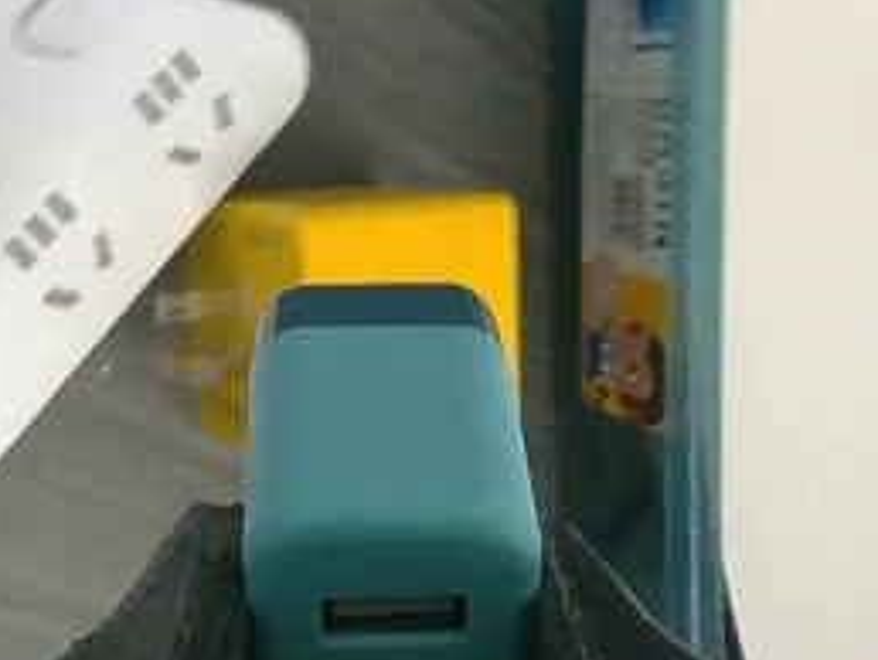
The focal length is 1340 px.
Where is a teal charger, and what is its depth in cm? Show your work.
Pixel: (393, 515)
Edge pixels: (243, 561), (539, 561)
Size in the image = 539 - 243 = 296 px
Actual size ≈ 2.6 cm
Depth = focal length * actual size / size in the image = 1340 * 2.6 / 296 = 11.8 cm
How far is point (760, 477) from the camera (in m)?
0.358
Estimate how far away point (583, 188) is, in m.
0.370
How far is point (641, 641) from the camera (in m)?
0.103
